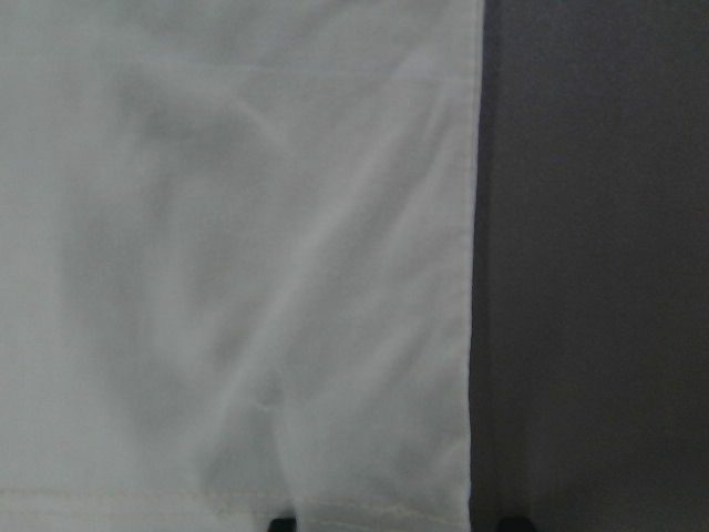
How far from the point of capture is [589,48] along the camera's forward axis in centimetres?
13.0

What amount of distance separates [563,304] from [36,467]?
0.523ft

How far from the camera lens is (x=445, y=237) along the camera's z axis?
13.7 cm

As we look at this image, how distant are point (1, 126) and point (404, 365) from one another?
0.127 m

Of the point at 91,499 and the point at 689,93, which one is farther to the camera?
the point at 91,499

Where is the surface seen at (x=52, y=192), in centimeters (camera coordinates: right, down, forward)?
(-8.4, -2.0, 14.2)

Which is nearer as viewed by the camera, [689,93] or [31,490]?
[689,93]

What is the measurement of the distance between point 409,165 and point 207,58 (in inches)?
2.40

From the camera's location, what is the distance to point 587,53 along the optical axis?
0.130 meters

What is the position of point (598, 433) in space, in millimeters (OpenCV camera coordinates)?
(66, 46, 139)

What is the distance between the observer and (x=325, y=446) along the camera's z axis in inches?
5.70

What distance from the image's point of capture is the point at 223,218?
0.141m

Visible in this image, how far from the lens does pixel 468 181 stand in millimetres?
135

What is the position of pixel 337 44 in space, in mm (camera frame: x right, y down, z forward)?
(-5, -57, 134)

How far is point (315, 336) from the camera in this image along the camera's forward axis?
5.56 inches

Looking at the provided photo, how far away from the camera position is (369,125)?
0.135 meters

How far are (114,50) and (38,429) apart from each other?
11.1 cm

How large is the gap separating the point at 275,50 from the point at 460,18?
0.159ft

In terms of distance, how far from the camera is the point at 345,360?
0.465 ft
